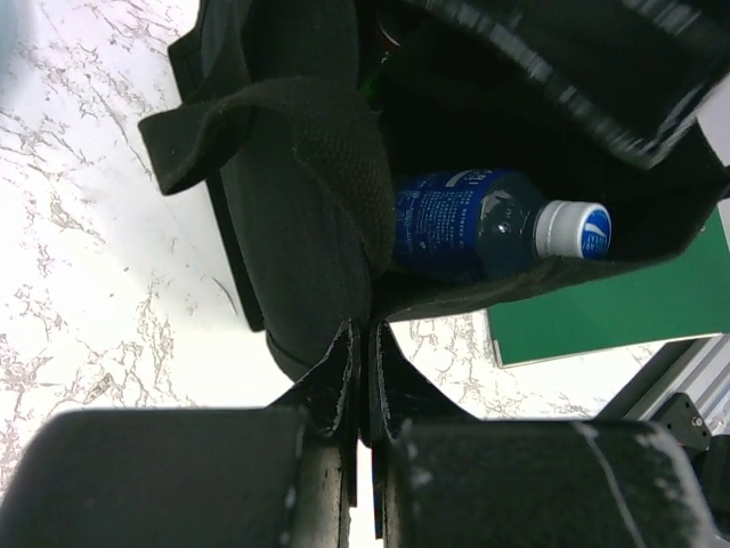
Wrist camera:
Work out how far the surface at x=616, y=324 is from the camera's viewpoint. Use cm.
Roughly 46.5cm.

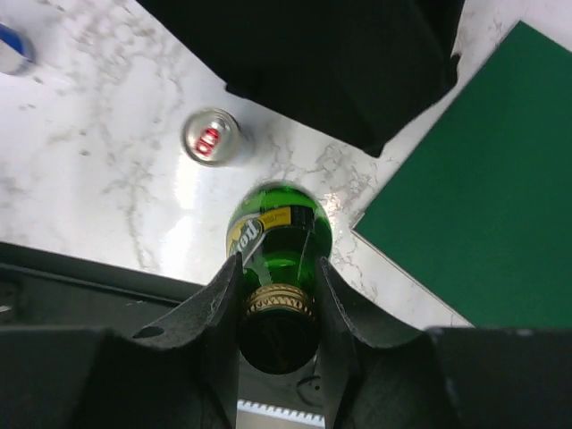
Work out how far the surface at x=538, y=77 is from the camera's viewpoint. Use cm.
Roughly 40.1cm.

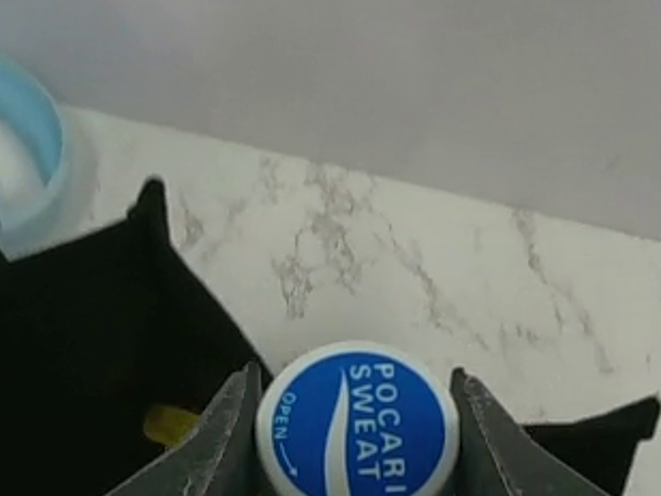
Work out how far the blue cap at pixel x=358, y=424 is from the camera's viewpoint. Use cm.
Roughly 11.6cm.

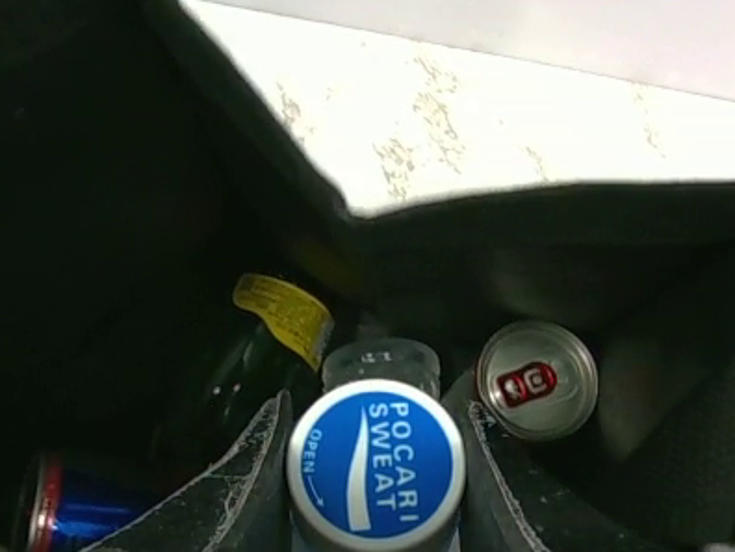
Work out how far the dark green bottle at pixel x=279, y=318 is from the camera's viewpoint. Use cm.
Roughly 37.3cm.

